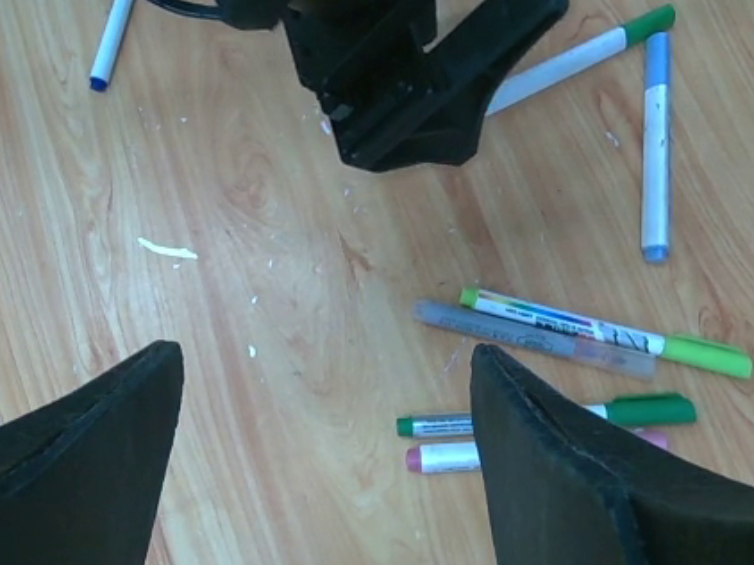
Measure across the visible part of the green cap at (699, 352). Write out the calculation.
Real size ≈ 4.1 cm
Edges: (666, 344), (752, 365)
Apparent size = √((752 - 666)² + (365 - 344)²) = 89 px
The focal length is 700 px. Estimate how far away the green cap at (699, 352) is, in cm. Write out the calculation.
Distance from the camera = focal length × real size / apparent size = 700 × 4.1 / 89 = 32.2 cm
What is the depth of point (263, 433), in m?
0.347
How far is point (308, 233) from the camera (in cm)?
36.6
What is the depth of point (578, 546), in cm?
8.0
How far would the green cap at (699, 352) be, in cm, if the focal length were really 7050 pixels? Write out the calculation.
Distance from the camera = focal length × real size / apparent size = 7050 × 4.1 / 89 = 324.8 cm
